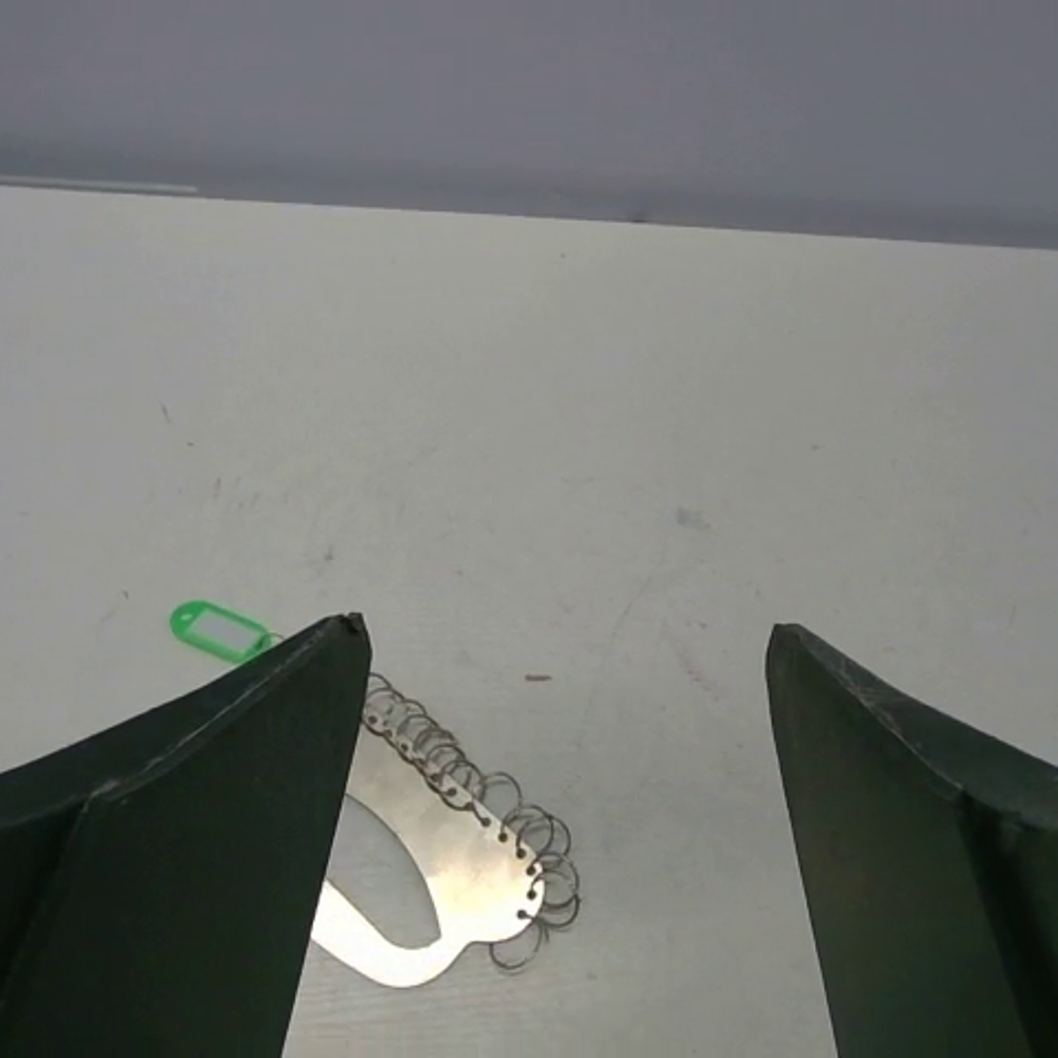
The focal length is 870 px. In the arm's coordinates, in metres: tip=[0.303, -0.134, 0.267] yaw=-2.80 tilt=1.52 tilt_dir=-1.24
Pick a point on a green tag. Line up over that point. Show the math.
Green tag: at (206, 627)
Where the gripper would land: (483, 940)
Error right in the image ≈ -0.144 m
Error up in the image ≈ 0.131 m
Image right, in the arm's axes = (cos(yaw), sin(yaw)) = (cos(-2.80), sin(-2.80)) = (-0.942, -0.335)
Image up, in the arm's axes = (-sin(yaw), cos(yaw)) = (0.335, -0.942)
Move = error right × image right + error up × image up = -0.144 × (-0.942, -0.335) + 0.131 × (0.335, -0.942) = (0.180, -0.075) m
New position = tip + move = (0.303, -0.134) + (0.180, -0.075) = (0.483, -0.209) m
Length of the move = √(0.180² + (-0.075)²) = 0.195 m
Lined up already (within 0.02 m)? 0.195 ≥ 0.02, so no
